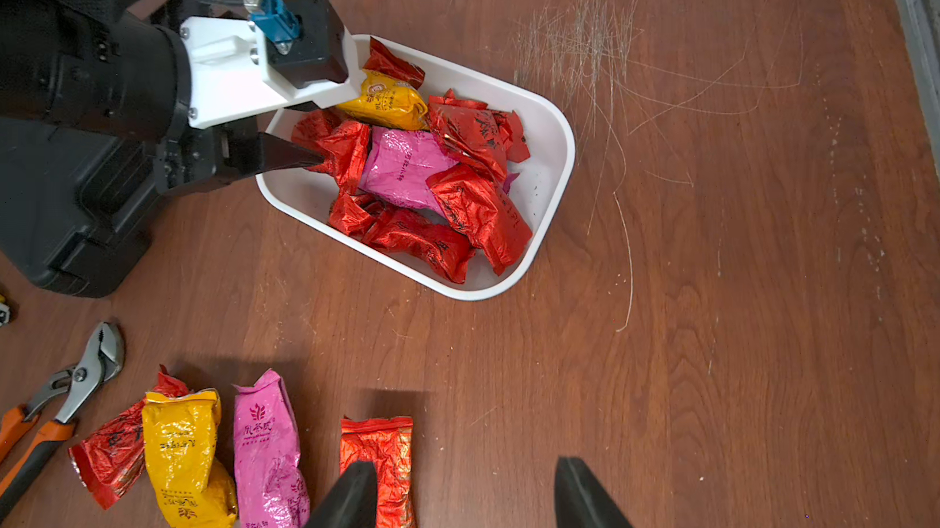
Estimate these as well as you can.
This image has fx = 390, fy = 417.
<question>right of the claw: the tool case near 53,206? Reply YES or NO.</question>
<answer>NO</answer>
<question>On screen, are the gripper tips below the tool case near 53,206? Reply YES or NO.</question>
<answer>YES</answer>
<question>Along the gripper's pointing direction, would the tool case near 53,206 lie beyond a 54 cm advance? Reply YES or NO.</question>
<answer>NO</answer>
